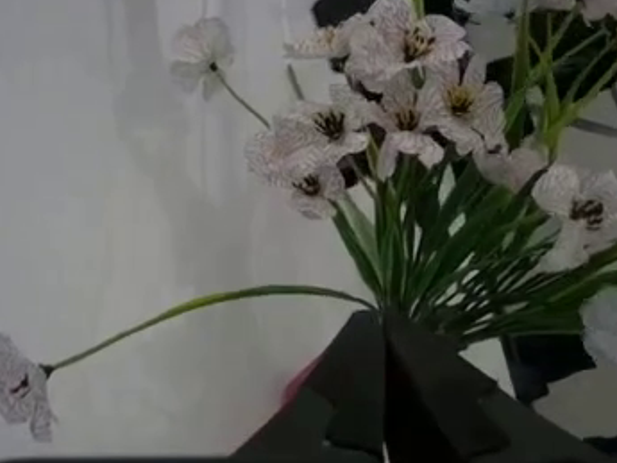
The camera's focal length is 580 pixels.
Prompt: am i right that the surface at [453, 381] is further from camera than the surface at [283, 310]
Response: no

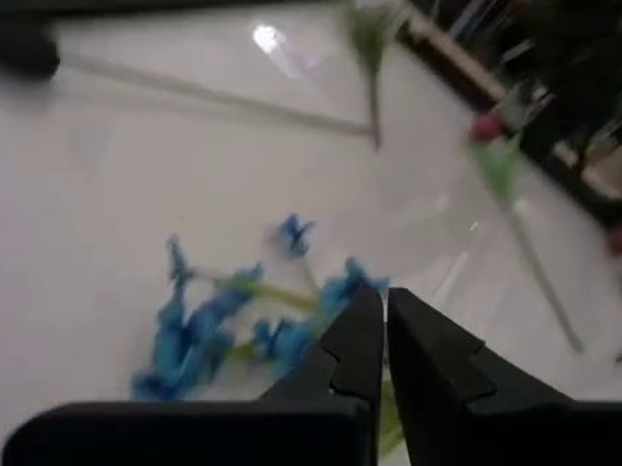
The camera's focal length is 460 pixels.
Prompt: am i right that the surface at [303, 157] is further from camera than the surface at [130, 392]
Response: yes

